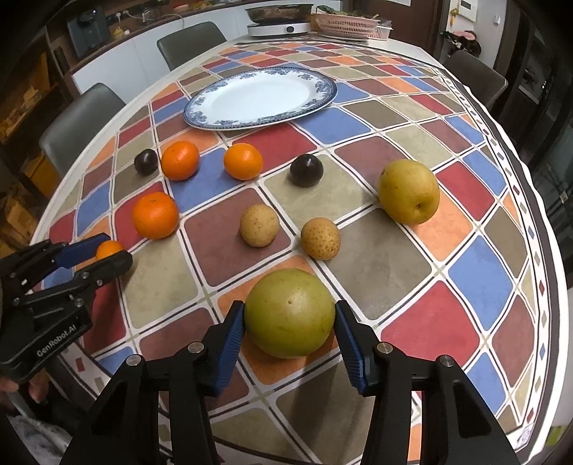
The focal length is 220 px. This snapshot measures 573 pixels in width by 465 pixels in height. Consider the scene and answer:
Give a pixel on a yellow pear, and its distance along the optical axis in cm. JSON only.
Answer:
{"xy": [408, 191], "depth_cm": 12.7}

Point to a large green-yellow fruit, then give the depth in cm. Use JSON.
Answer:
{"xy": [290, 313], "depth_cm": 9.2}

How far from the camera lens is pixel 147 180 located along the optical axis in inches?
7.94

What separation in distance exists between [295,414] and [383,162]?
0.22 m

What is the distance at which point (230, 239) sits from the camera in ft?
0.53

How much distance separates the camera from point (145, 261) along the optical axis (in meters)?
0.16

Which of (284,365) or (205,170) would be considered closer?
(284,365)

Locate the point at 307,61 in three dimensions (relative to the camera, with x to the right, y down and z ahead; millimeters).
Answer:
(37, -394, 346)

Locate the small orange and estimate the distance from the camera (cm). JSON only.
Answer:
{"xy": [108, 248], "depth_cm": 13.4}

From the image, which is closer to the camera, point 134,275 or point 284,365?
point 284,365

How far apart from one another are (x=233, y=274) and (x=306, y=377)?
83 millimetres

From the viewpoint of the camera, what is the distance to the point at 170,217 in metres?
0.15

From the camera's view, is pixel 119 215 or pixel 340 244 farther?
pixel 119 215

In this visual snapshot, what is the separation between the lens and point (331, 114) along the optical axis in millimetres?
231

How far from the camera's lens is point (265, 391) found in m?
0.11

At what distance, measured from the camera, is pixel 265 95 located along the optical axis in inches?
10.23

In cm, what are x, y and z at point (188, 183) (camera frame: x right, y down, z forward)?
(-9.7, -6.1, 19.1)

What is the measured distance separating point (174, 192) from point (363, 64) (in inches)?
18.30

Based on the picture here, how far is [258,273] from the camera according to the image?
0.15 meters

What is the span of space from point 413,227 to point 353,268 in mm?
64
